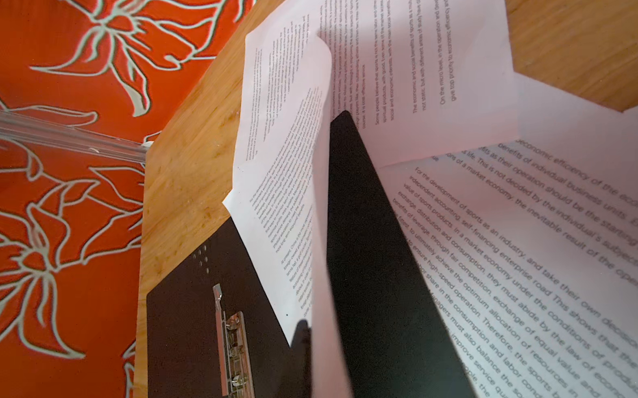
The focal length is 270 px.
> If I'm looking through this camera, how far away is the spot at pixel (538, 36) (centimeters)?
Approximately 14.8 cm
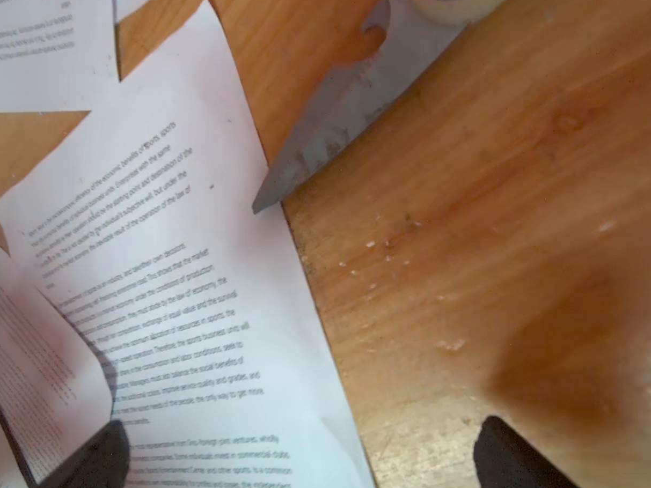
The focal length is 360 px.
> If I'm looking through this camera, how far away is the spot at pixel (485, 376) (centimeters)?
Approximately 11.0 cm
